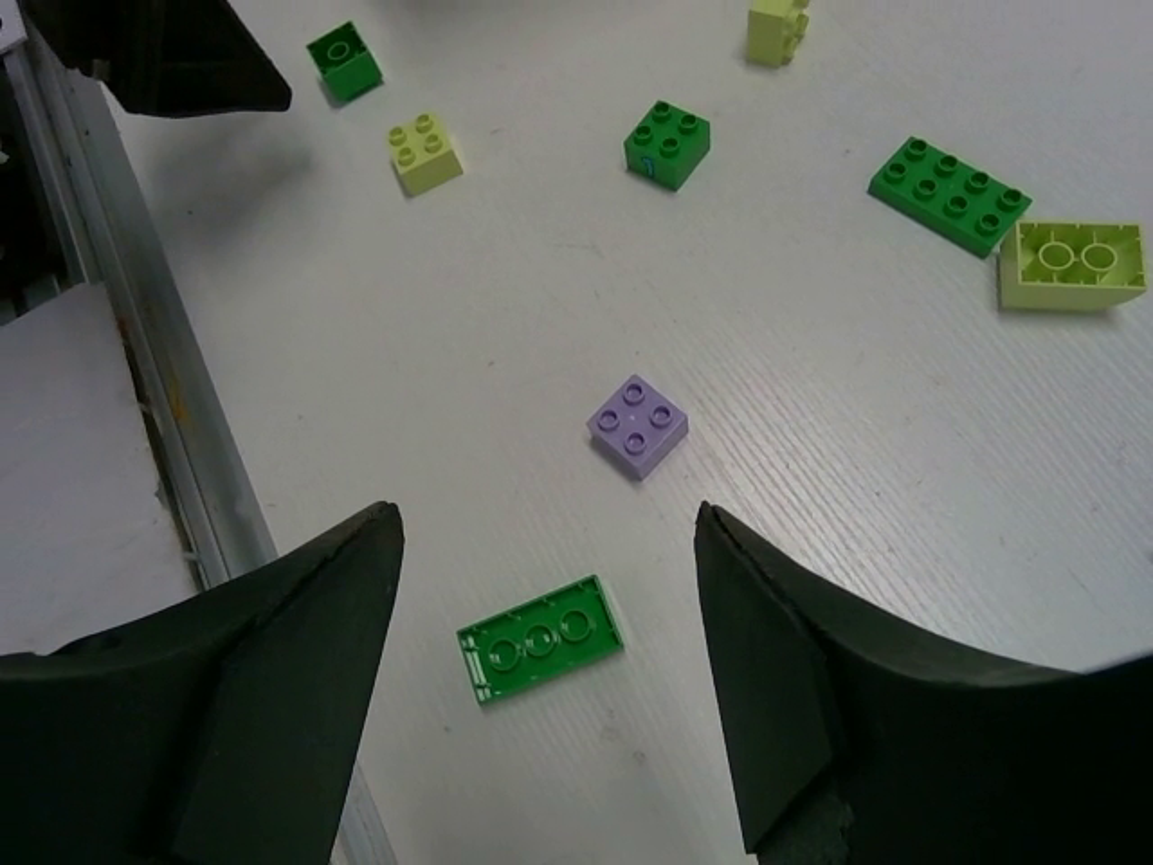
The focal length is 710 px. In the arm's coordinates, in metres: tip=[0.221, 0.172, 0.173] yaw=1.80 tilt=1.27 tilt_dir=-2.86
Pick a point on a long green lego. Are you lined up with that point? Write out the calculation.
Long green lego: pixel (559, 631)
Going straight down, the gripper lands at: (624, 620)
Gap right in the picture: about -0.027 m
Gap up in the picture: about -0.004 m
Picture right, in the arm's axes = (cos(yaw), sin(yaw)) = (cos(1.80), sin(1.80)) = (-0.227, 0.974)
Picture up, in the arm's axes = (-sin(yaw), cos(yaw)) = (-0.974, -0.227)
Move = gap right * picture right + gap up * picture up = -0.027 * (-0.227, 0.974) + (-0.004) * (-0.974, -0.227) = (0.010, -0.025) m
Goal = tip + move = (0.221, 0.172) + (0.010, -0.025) = (0.231, 0.147) m
Distance to move = sqrt(0.010^2 + (-0.025)^2) = 0.027 m
Lined up (within 0.02 m)? 0.027 >= 0.02, so no
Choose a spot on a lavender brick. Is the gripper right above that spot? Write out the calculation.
Lavender brick: pixel (638, 424)
Going straight down, the gripper lands at: (624, 620)
Gap right in the picture: about 0.010 m
Gap up in the picture: about 0.080 m
Picture right, in the arm's axes = (cos(yaw), sin(yaw)) = (cos(1.80), sin(1.80)) = (-0.227, 0.974)
Picture up, in the arm's axes = (-sin(yaw), cos(yaw)) = (-0.974, -0.227)
Move = gap right * picture right + gap up * picture up = 0.010 * (-0.227, 0.974) + 0.080 * (-0.974, -0.227) = (-0.080, -0.008) m
Goal = tip + move = (0.221, 0.172) + (-0.080, -0.008) = (0.141, 0.164) m
Distance to move = sqrt((-0.080)^2 + (-0.008)^2) = 0.080 m
Lined up (within 0.02 m)? 0.080 >= 0.02, so no
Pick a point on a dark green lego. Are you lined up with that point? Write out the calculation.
Dark green lego: pixel (955, 199)
Going straight down, the gripper lands at: (624, 620)
Gap right in the picture: about 0.158 m
Gap up in the picture: about 0.184 m
Picture right, in the arm's axes = (cos(yaw), sin(yaw)) = (cos(1.80), sin(1.80)) = (-0.227, 0.974)
Picture up, in the arm's axes = (-sin(yaw), cos(yaw)) = (-0.974, -0.227)
Move = gap right * picture right + gap up * picture up = 0.158 * (-0.227, 0.974) + 0.184 * (-0.974, -0.227) = (-0.215, 0.112) m
Goal = tip + move = (0.221, 0.172) + (-0.215, 0.112) = (0.006, 0.284) m
Distance to move = sqrt((-0.215)^2 + 0.112^2) = 0.242 m
Lined up (within 0.02 m)? 0.242 >= 0.02, so no
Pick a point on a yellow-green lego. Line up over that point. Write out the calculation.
Yellow-green lego: pixel (1058, 265)
Going straight down, the gripper lands at: (624, 620)
Gap right in the picture: about 0.194 m
Gap up in the picture: about 0.145 m
Picture right, in the arm's axes = (cos(yaw), sin(yaw)) = (cos(1.80), sin(1.80)) = (-0.227, 0.974)
Picture up, in the arm's axes = (-sin(yaw), cos(yaw)) = (-0.974, -0.227)
Move = gap right * picture right + gap up * picture up = 0.194 * (-0.227, 0.974) + 0.145 * (-0.974, -0.227) = (-0.185, 0.156) m
Goal = tip + move = (0.221, 0.172) + (-0.185, 0.156) = (0.036, 0.328) m
Distance to move = sqrt((-0.185)^2 + 0.156^2) = 0.242 m
Lined up already (within 0.02 m)? 0.242 >= 0.02, so no
